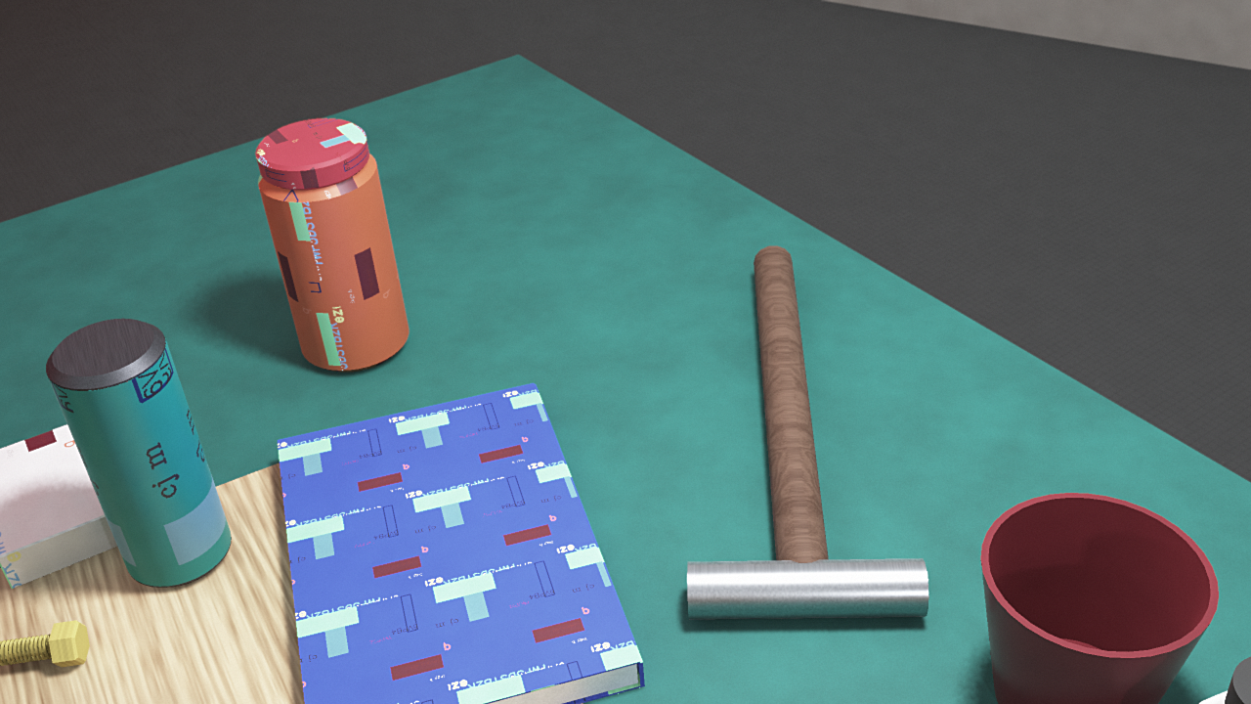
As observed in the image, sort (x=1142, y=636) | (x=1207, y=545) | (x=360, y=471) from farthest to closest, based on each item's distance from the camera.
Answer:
(x=360, y=471), (x=1207, y=545), (x=1142, y=636)

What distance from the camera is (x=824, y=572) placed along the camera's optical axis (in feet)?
1.938

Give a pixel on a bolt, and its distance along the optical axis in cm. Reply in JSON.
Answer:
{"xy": [53, 646], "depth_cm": 59.6}

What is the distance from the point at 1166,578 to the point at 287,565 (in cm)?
41.6

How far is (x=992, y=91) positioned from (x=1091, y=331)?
3.153 feet

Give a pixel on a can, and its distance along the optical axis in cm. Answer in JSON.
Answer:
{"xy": [141, 450], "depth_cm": 59.0}

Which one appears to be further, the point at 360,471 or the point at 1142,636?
the point at 360,471

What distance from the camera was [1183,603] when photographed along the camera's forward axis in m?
0.524

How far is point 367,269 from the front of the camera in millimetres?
744

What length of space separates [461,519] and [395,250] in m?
0.305

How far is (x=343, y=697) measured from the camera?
0.560 metres

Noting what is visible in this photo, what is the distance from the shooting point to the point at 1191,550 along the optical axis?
0.520 m

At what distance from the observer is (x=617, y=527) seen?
0.661 meters

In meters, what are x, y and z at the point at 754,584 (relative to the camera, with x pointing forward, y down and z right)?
(0.590, 0.107, 0.060)

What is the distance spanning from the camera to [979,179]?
2644 millimetres

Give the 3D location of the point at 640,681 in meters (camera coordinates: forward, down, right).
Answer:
(0.574, 0.148, 0.007)

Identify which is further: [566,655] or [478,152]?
[478,152]

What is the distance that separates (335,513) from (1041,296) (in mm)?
1874

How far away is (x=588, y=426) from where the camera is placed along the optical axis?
72.8 centimetres
